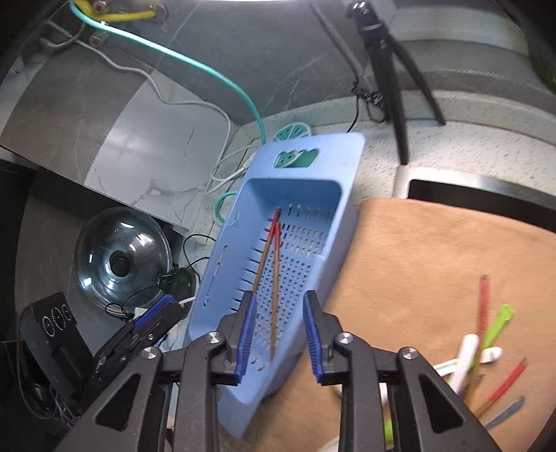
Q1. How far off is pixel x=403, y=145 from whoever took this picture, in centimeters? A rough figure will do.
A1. Close to 22 cm.

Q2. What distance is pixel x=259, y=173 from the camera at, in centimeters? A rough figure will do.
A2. 29 cm or so.

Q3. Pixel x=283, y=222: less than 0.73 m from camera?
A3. yep

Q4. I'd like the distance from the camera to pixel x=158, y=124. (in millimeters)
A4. 361 mm, roughly.

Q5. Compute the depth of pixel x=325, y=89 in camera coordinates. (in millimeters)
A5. I'd say 285 mm.

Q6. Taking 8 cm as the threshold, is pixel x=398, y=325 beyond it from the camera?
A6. yep

